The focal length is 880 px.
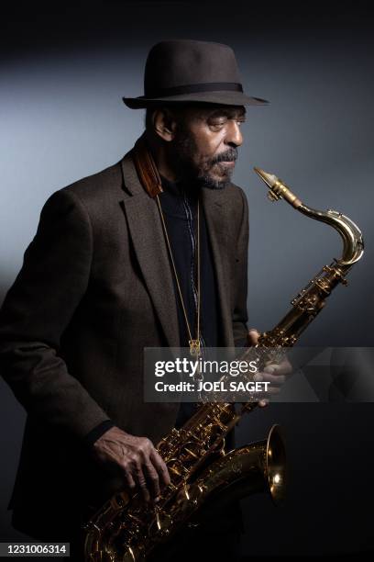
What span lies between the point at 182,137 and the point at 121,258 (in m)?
0.39

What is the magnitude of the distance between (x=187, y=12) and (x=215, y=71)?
1.43m

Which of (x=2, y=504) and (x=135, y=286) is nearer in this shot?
(x=135, y=286)

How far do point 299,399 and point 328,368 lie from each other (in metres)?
0.30

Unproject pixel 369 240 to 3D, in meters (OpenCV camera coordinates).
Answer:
(0.81, -0.18, 3.89)

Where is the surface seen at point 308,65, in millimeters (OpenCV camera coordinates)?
(527, -933, 3812)

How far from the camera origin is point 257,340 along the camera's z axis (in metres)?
2.71

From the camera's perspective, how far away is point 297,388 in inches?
154

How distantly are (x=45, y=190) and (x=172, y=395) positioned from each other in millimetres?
1551

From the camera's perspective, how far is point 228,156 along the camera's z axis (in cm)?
249

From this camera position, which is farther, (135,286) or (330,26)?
(330,26)

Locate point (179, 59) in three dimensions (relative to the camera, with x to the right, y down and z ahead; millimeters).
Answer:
(-22, -622, 2467)

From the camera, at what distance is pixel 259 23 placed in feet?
12.5

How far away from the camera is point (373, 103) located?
3.83 metres

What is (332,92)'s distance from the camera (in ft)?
12.5

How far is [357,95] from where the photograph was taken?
3.82 metres

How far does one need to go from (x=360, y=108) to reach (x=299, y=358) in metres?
1.12

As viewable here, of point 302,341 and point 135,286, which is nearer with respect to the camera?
point 135,286

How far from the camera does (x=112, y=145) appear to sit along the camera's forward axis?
3783 mm

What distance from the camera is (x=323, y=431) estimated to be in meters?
4.07

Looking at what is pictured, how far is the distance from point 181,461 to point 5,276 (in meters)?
1.55
